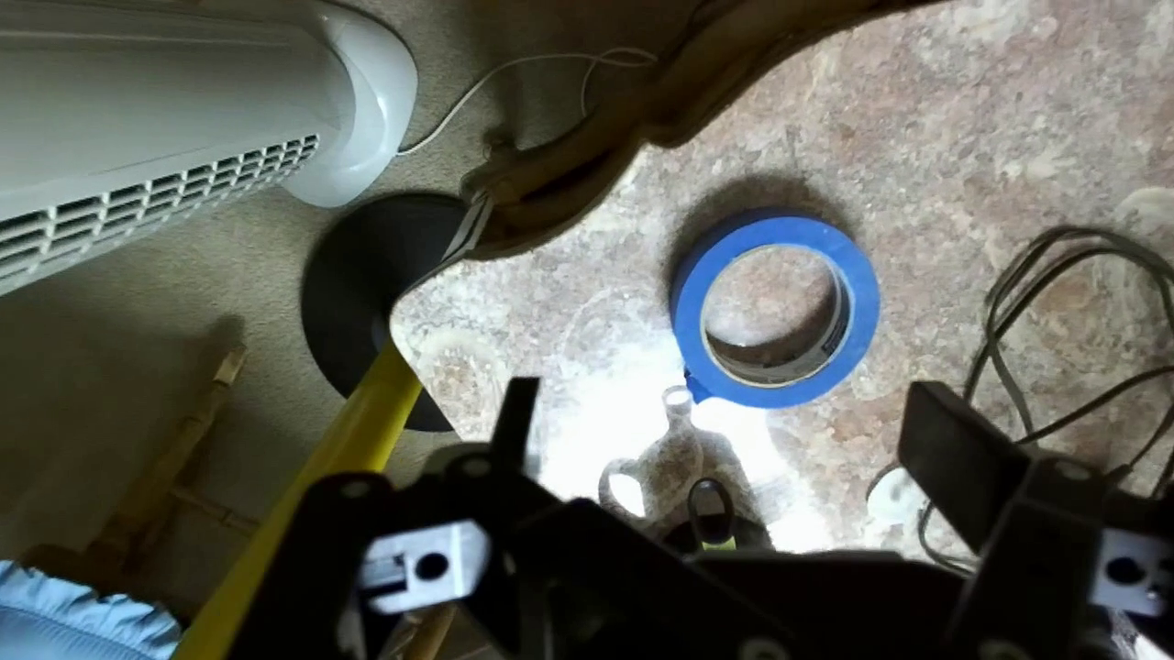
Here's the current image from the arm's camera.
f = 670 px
Q: What's the depth to the tape @ 764,386?
A: around 367 millimeters
Q: For my lab report, what is the width of the tape @ 764,386?
A: around 109 millimeters
